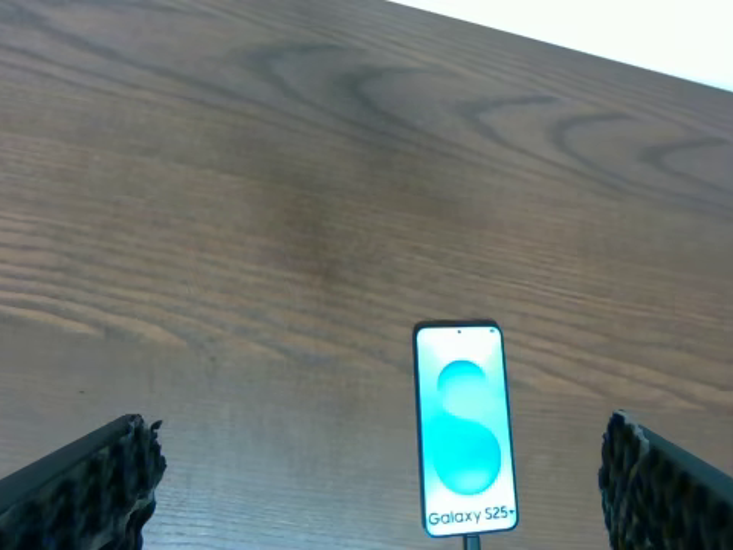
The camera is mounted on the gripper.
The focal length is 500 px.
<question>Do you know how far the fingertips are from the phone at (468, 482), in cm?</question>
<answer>The fingertips are 31.6 cm from the phone at (468, 482).</answer>
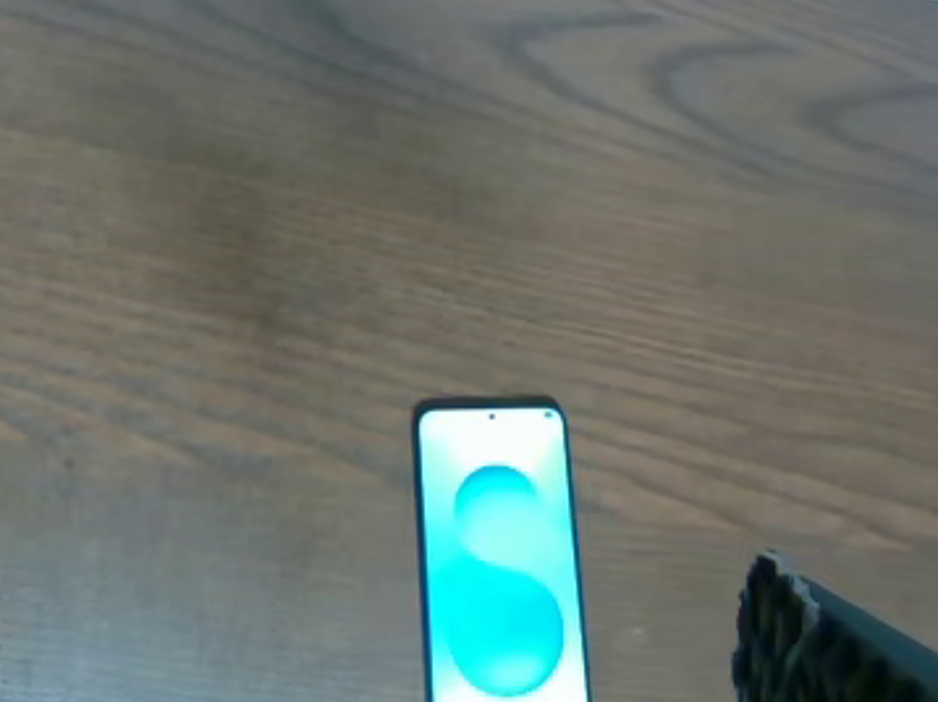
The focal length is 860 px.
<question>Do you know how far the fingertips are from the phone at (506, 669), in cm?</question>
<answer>The fingertips are 31.6 cm from the phone at (506, 669).</answer>
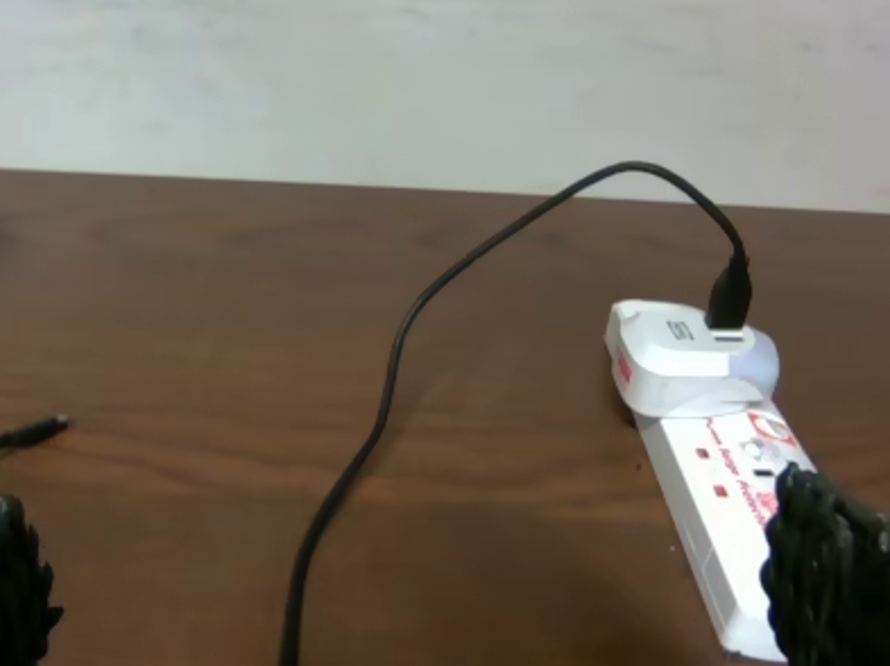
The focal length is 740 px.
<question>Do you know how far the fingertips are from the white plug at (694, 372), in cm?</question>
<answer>The fingertips are 26.6 cm from the white plug at (694, 372).</answer>
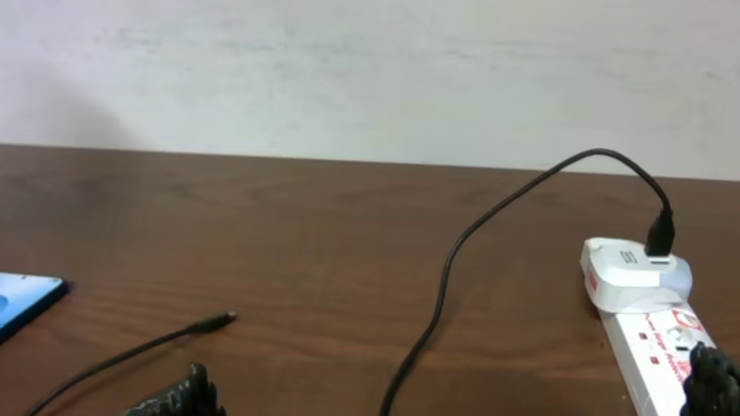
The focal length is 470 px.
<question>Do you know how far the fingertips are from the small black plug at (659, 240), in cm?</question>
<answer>The fingertips are 28.9 cm from the small black plug at (659, 240).</answer>
